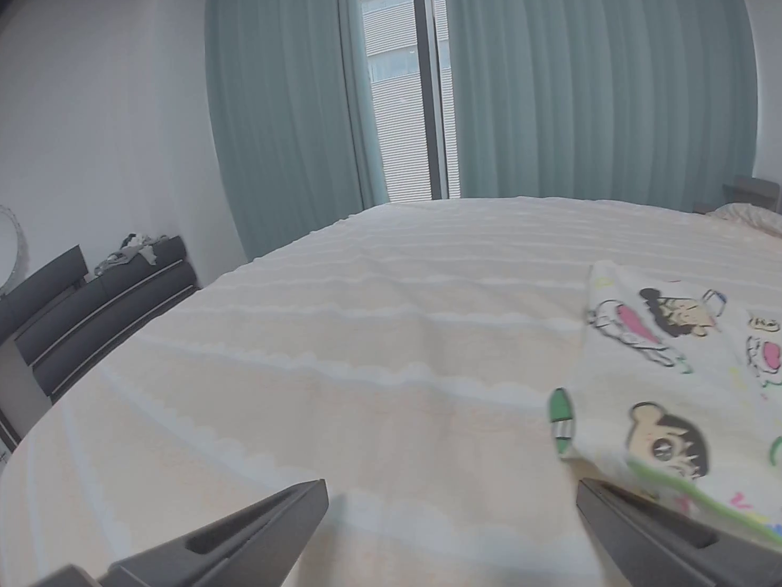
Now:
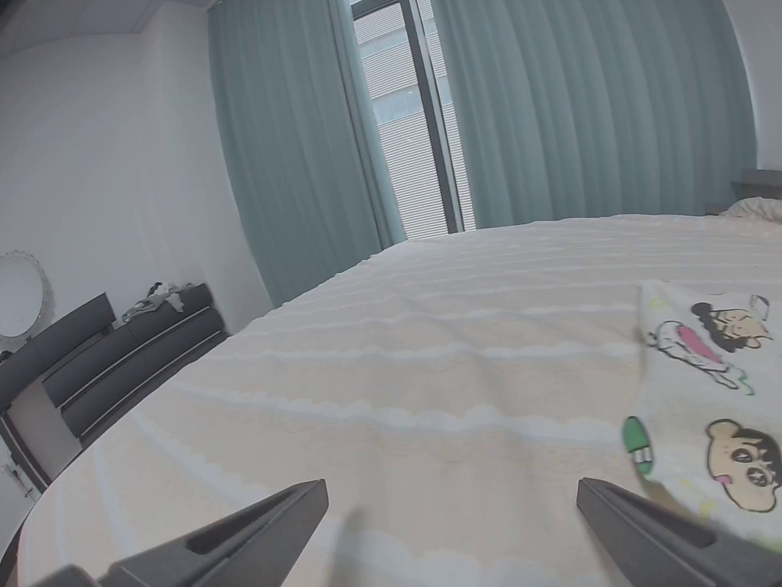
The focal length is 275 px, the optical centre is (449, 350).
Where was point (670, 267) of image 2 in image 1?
[639, 255]
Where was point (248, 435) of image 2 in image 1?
[203, 382]
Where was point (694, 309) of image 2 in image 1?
[642, 293]
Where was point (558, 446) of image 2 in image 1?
[480, 406]
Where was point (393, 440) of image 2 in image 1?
[330, 390]
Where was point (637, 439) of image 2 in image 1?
[562, 410]
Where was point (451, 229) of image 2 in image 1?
[435, 196]
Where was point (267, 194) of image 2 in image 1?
[250, 146]
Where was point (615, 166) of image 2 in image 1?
[608, 153]
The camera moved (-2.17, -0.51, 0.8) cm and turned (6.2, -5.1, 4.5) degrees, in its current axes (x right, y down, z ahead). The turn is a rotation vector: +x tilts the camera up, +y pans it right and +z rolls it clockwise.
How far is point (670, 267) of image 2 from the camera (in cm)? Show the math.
Same point in image 1: (639, 255)
Lens distortion: too large to triangulate
Estimated depth ≈ 31.6 cm
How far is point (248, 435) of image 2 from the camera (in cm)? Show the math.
Same point in image 1: (203, 382)
Lens distortion: too large to triangulate
Estimated depth ≈ 17.0 cm
